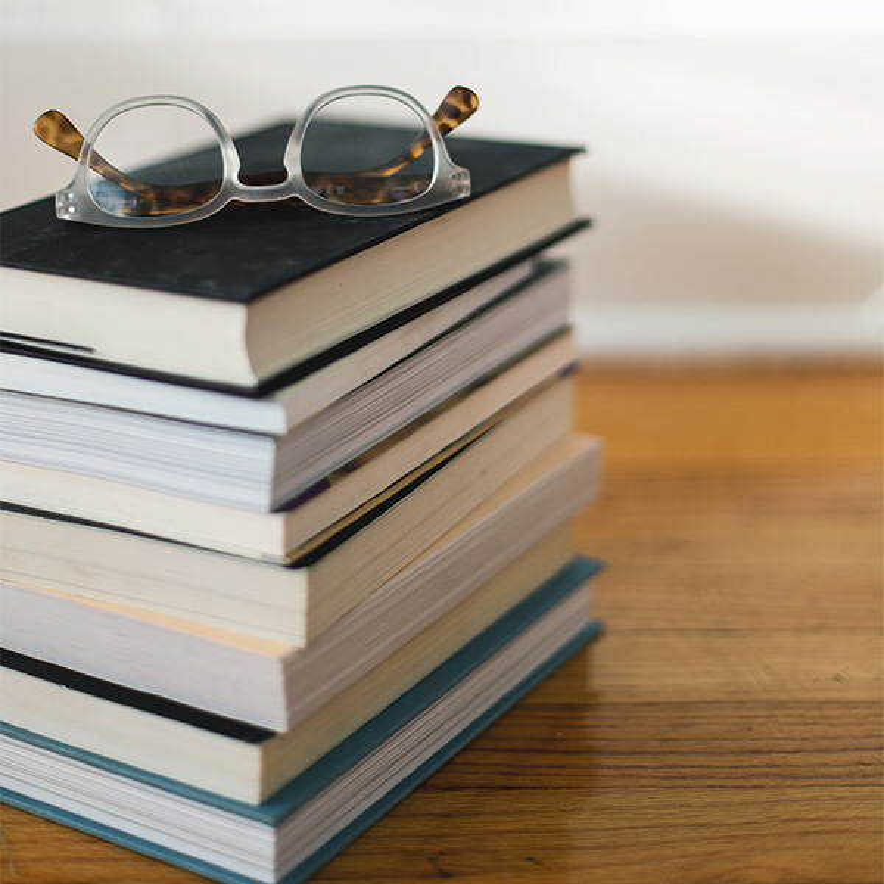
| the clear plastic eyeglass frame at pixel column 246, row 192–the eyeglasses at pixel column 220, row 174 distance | 1.1cm |
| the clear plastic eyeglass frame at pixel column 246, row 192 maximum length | 12.7cm |
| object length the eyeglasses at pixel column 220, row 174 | 13.7cm |
